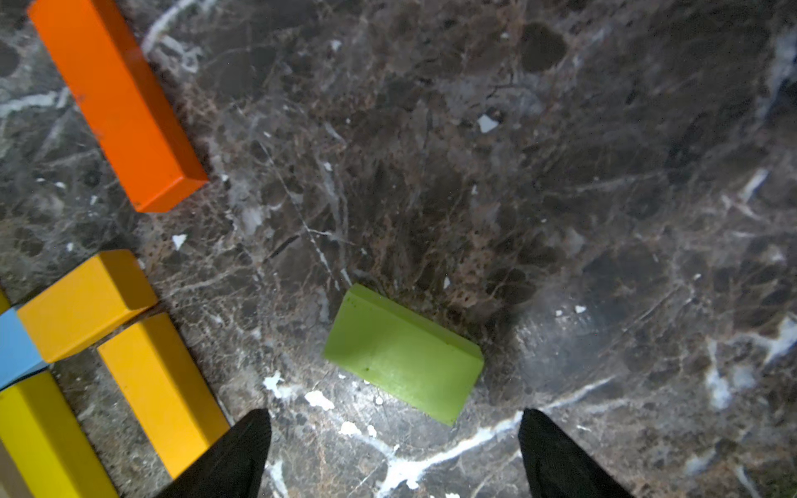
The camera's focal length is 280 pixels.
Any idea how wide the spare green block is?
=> ~3.3cm.
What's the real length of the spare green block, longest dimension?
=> ~6.0cm.
